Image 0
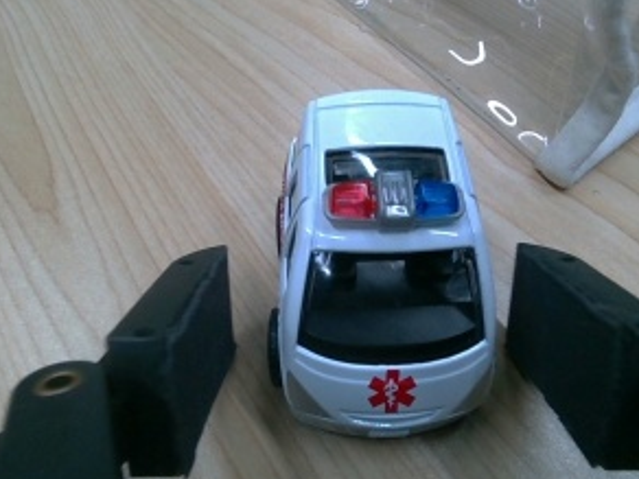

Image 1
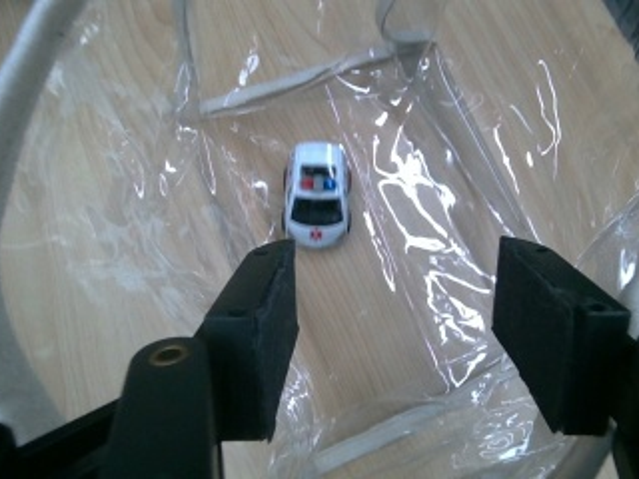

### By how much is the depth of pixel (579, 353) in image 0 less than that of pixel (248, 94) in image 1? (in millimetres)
236mm

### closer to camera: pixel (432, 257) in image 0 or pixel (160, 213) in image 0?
pixel (432, 257) in image 0

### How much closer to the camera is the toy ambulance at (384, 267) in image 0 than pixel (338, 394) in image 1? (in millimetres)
170mm

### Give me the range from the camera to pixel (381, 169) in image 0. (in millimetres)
about 81mm

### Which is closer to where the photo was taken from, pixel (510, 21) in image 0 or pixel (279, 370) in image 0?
pixel (279, 370) in image 0

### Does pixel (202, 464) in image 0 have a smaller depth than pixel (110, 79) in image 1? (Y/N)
Y

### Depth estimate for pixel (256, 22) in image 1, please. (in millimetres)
about 327mm

